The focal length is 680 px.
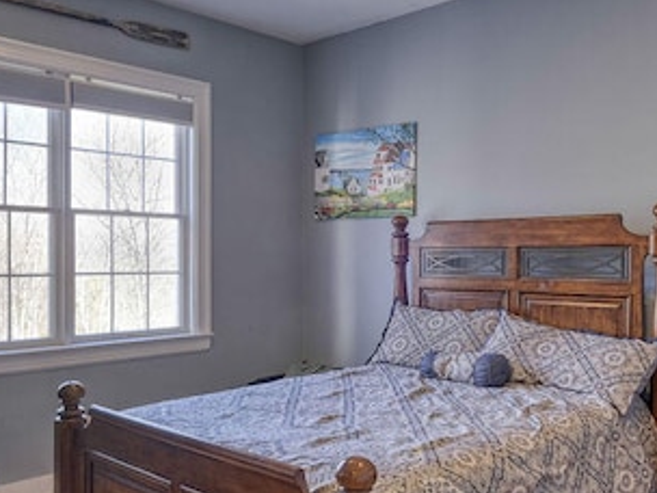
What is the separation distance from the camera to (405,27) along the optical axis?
446cm

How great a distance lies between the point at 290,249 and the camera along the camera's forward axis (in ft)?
16.5

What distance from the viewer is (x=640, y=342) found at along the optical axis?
9.96ft

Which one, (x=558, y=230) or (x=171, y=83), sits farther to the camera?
(x=171, y=83)

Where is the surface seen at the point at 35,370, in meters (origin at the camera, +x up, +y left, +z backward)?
(-0.67, 1.58, -3.71)

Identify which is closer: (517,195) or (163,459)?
(163,459)

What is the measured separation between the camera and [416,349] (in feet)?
12.4

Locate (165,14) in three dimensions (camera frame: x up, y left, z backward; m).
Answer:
(1.43, 1.00, -4.30)

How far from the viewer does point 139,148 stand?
4.26 m

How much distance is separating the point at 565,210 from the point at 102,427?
8.37 ft

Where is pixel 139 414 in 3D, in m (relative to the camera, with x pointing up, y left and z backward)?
(-0.67, 0.75, -2.73)

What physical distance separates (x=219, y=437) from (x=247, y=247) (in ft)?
8.19

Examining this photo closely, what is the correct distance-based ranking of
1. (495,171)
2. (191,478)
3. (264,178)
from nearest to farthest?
1. (191,478)
2. (495,171)
3. (264,178)

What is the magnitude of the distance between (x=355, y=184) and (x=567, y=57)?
1621 mm

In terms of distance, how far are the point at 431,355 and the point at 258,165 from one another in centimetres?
201

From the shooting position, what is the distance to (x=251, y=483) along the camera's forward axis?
199 cm

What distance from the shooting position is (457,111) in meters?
4.17

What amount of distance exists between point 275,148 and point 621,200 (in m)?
2.44

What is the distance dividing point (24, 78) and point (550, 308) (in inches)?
119

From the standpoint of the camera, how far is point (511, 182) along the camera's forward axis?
3.90m

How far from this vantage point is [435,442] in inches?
88.1

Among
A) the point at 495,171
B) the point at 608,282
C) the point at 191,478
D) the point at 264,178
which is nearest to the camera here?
the point at 191,478

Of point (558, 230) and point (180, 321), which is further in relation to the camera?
point (180, 321)
